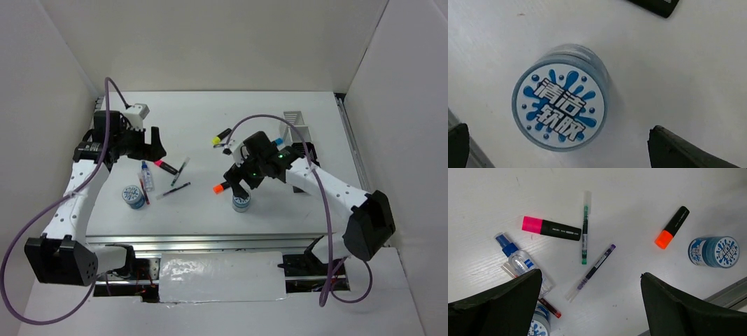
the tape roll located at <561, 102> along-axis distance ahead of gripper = 44 mm
